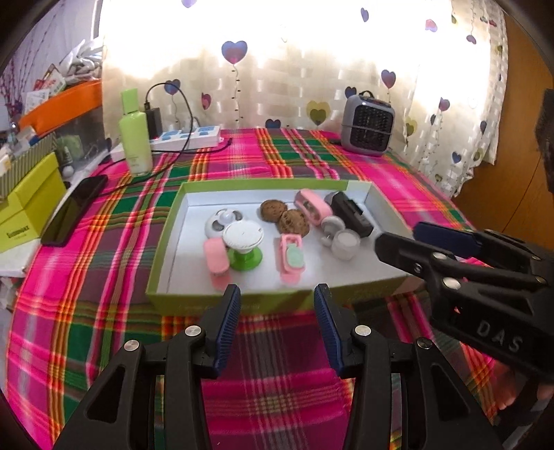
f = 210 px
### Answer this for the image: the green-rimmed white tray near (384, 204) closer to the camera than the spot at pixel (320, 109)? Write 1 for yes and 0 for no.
1

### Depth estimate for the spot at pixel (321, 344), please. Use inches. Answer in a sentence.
The depth is 5.7 in.

